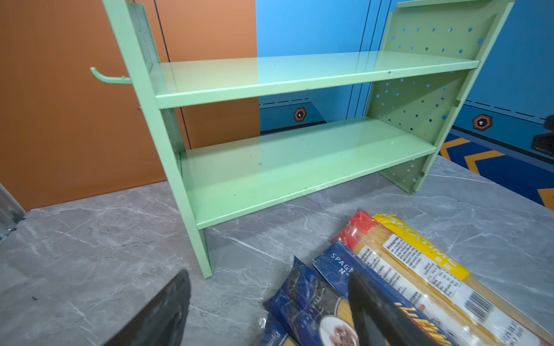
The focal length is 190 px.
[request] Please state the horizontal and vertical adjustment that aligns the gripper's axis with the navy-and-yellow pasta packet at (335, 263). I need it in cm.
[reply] 10.6 centimeters to the right and 17.2 centimeters down
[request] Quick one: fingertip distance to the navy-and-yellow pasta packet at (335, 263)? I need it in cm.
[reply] About 25.0 centimeters
